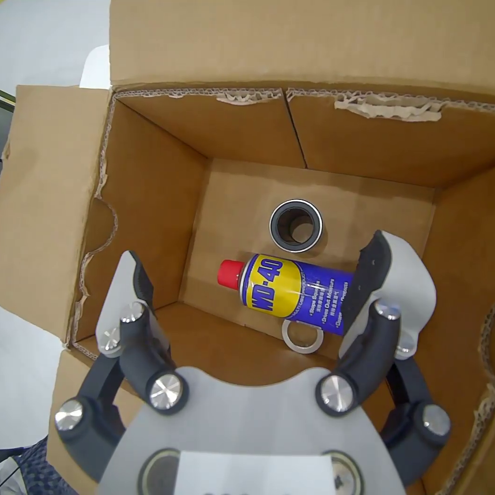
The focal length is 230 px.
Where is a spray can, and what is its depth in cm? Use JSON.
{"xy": [293, 290], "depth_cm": 22.2}
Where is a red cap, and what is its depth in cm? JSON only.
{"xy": [228, 276], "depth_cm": 25.9}
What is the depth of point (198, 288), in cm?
32.6
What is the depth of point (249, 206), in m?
0.30
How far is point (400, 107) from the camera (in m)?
0.12
